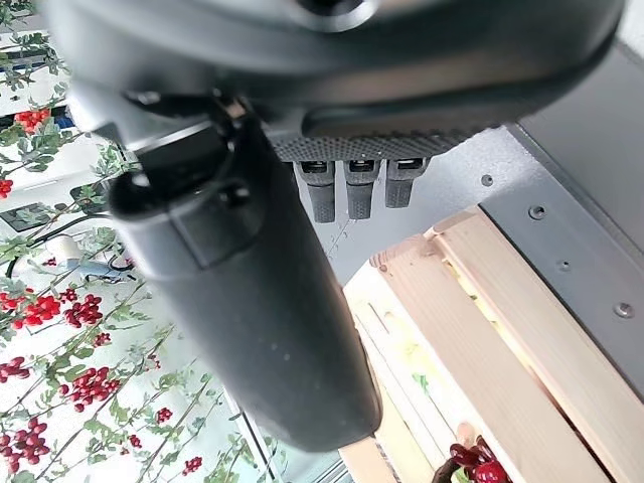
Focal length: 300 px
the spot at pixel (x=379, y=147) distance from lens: 8.0 cm
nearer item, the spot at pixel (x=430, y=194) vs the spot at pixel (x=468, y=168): The spot at pixel (x=468, y=168)
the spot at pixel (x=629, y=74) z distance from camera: 21.2 cm
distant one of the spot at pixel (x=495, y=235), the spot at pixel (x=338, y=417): The spot at pixel (x=495, y=235)
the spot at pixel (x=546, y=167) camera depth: 25.3 cm
